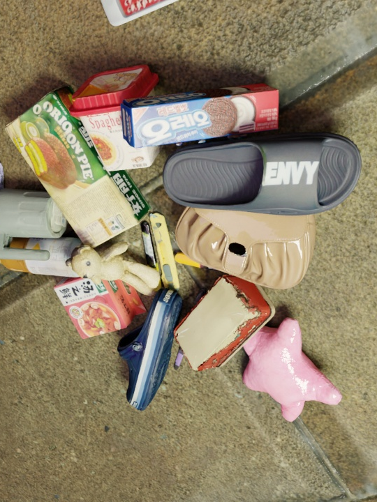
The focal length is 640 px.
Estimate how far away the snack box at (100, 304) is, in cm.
113.0
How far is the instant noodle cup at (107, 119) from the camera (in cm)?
93.5
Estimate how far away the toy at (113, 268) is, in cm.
104.2
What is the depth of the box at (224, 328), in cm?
101.8
